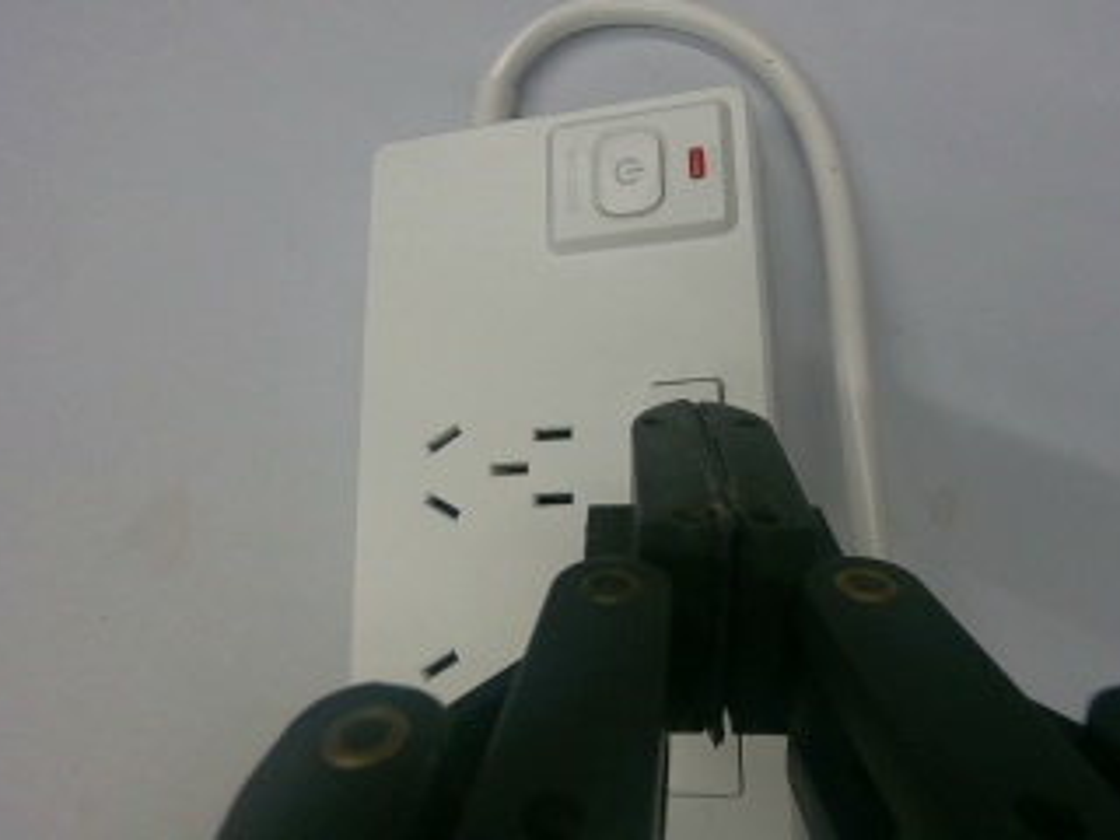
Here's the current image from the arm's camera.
The width across the power button at (628, 173) works out to 1.3 cm.
In camera coordinates, the power strip at (572, 351) has a depth of 14.9 cm.
From the power button at (628, 173) to the power strip at (572, 351) it is 3.7 cm.
